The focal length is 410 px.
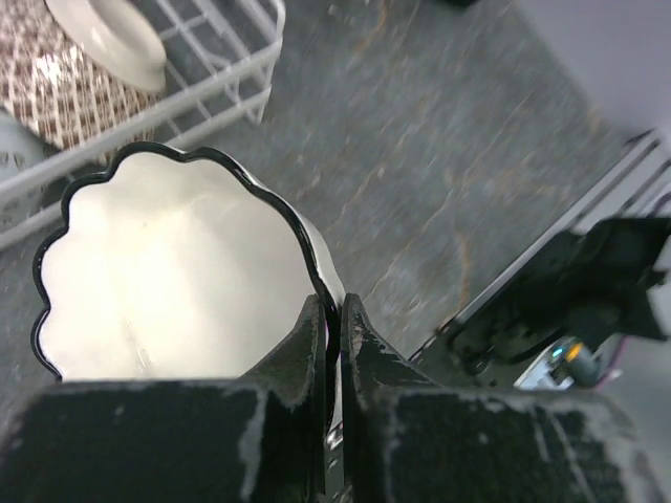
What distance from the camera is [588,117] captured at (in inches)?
19.61

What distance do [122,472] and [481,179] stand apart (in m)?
0.443

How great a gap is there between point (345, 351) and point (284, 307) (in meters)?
0.066

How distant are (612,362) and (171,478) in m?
0.499

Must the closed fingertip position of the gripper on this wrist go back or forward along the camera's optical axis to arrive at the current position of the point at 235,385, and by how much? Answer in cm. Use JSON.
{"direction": "back", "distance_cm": 11.5}

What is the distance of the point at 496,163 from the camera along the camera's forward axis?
1.447 ft

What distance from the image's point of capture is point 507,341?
0.378 metres

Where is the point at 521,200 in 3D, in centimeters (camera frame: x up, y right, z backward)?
(5.4, 19.4, -43.9)

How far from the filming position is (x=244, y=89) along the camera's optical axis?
1.246 feet

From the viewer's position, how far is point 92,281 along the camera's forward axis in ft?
0.557

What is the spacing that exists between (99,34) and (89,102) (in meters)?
0.036

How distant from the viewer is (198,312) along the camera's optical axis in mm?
169

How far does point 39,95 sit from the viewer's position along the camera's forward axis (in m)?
0.209

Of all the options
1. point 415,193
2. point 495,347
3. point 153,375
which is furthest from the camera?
point 415,193

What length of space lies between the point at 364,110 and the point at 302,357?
0.362 meters

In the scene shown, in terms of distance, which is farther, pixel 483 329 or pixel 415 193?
pixel 415 193

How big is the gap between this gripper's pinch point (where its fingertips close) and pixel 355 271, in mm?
220

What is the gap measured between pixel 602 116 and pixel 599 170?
0.260ft

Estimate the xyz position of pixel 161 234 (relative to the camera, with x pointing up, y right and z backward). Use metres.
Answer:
(0.007, -0.075, -0.171)

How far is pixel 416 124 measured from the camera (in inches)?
16.70

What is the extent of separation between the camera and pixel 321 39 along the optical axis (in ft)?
1.365

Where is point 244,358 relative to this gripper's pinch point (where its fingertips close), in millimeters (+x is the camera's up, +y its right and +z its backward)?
(-24, -36, -13)

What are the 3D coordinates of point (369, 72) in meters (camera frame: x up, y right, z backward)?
(0.185, 0.029, -0.423)

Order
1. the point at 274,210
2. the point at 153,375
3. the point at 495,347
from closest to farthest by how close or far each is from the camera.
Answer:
the point at 274,210 < the point at 153,375 < the point at 495,347

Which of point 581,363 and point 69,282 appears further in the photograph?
point 581,363

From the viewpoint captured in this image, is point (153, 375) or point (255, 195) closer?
point (255, 195)

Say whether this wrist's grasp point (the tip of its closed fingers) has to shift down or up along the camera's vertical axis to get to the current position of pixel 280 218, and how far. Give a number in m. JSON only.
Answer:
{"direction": "up", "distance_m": 0.031}
